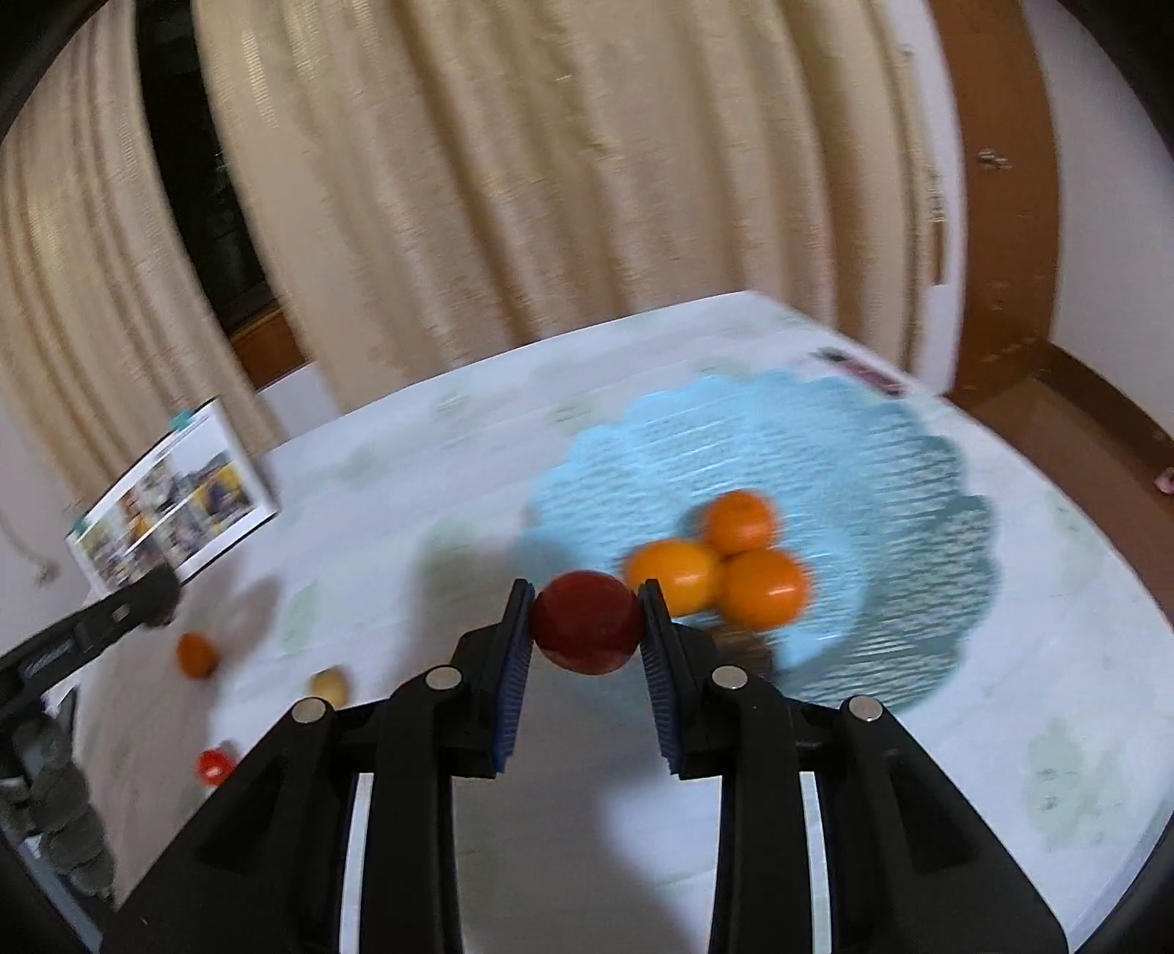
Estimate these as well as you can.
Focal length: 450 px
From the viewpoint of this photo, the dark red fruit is 10.3 centimeters away.
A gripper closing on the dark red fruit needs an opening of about 2.8 centimeters.
